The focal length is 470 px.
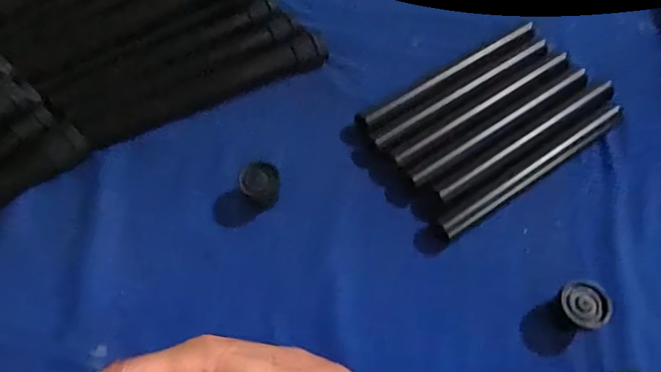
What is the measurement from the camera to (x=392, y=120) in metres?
0.444

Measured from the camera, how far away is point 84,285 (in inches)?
15.04

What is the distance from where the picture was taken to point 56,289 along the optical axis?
382mm

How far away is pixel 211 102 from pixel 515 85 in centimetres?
29.6

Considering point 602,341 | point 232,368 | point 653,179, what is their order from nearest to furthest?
point 232,368 → point 602,341 → point 653,179

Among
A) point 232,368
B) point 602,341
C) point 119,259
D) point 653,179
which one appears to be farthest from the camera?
point 653,179

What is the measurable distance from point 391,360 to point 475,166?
0.180 metres

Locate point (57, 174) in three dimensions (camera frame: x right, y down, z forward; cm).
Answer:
(-24.6, -1.0, 42.5)

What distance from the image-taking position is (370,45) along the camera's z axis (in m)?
0.480

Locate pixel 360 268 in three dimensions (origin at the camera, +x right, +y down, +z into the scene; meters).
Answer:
(0.026, 0.071, 0.407)

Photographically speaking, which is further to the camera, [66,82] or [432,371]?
[66,82]

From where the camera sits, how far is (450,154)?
0.424 m

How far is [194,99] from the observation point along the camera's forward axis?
1.523 feet

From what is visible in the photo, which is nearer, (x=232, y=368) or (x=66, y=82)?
(x=232, y=368)

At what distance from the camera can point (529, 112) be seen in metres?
0.441

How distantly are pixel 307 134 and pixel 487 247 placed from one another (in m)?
0.192

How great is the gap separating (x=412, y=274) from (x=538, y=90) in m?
0.216

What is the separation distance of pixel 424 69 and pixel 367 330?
0.829 feet

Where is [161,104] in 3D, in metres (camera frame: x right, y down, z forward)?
(-0.164, -0.079, 0.459)

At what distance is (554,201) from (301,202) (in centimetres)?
22.6

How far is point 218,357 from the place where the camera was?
0.269 meters

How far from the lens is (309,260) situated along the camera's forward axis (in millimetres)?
404
